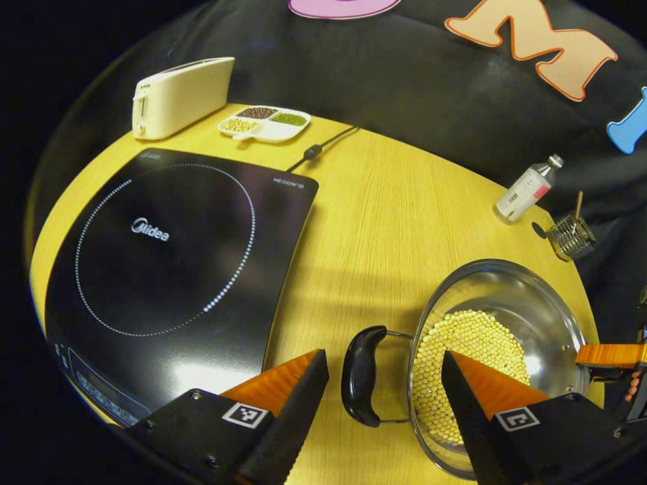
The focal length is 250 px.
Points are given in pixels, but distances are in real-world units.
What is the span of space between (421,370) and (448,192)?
13.92 inches

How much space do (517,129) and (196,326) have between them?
2.078 feet

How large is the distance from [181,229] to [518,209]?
0.520 meters

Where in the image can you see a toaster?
(182, 97)

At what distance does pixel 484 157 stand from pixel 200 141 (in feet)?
1.934

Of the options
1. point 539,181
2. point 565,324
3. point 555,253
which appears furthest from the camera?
point 555,253

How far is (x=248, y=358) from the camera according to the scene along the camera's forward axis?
0.460 feet

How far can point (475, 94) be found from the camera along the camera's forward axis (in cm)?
32.5

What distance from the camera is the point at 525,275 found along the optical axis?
0.642ft

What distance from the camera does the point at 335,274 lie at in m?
0.249

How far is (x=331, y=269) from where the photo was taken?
0.251 meters

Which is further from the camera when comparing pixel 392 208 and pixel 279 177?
pixel 392 208

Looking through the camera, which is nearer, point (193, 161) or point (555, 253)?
point (193, 161)

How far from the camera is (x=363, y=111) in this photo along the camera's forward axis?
1.451 ft

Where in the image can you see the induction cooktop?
(173, 257)

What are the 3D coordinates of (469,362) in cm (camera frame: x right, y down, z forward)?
(7.8, 7.8, 10.2)

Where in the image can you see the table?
[371, 228]

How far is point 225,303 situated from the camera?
0.161m

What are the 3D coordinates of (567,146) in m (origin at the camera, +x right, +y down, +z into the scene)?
(0.543, -0.286, 0.310)

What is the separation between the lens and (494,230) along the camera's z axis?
360mm
